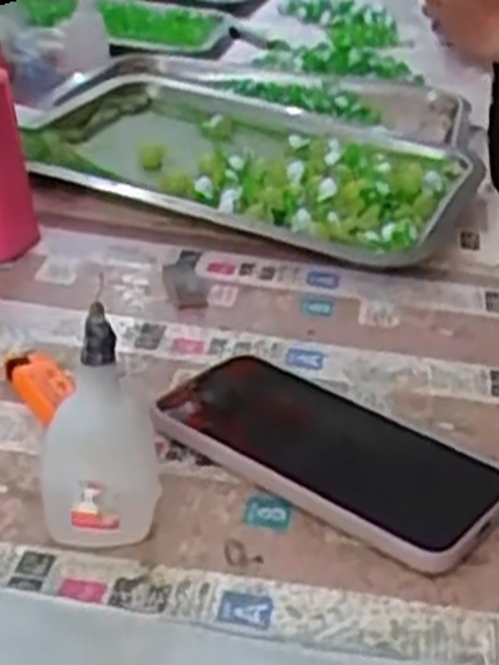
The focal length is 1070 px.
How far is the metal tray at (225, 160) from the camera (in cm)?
76.3
